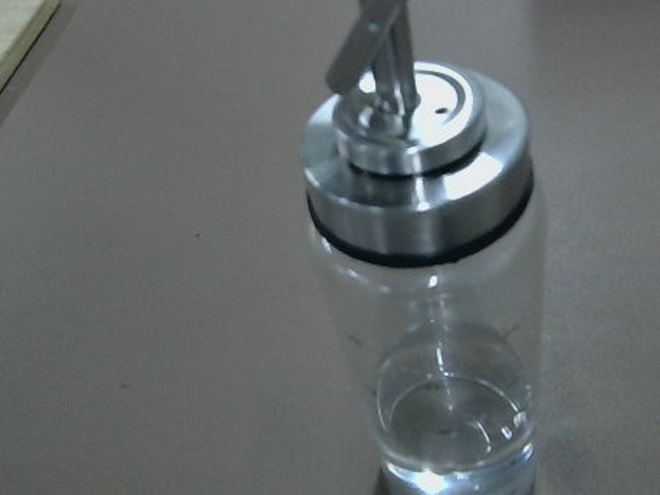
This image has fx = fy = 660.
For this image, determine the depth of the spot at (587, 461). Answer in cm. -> 25.1
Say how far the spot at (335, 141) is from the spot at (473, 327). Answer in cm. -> 5.5
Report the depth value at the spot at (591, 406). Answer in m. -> 0.264
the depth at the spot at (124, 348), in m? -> 0.336
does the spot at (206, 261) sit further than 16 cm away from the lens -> yes
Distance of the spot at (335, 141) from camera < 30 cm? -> yes
